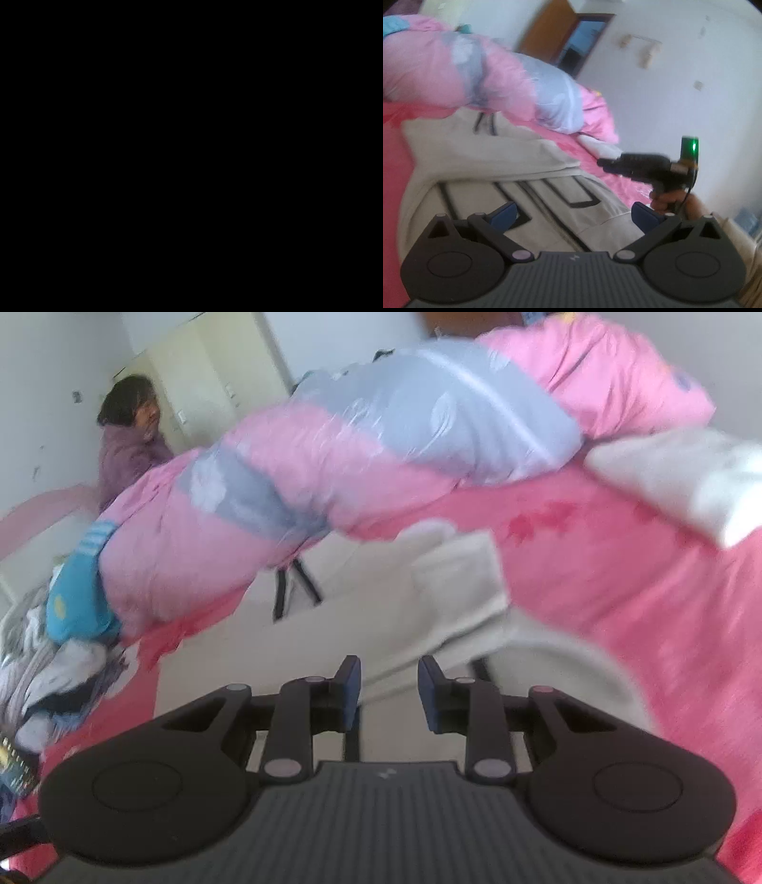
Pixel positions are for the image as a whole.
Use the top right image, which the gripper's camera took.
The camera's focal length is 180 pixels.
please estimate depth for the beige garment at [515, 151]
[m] Maybe 0.426 m.
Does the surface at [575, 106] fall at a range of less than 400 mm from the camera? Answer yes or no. No
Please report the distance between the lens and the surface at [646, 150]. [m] Depth: 1.591 m.
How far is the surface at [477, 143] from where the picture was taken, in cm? 36.7 cm or so.
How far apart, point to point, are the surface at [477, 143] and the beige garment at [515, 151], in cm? 10.1 cm
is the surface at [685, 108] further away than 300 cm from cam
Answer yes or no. No
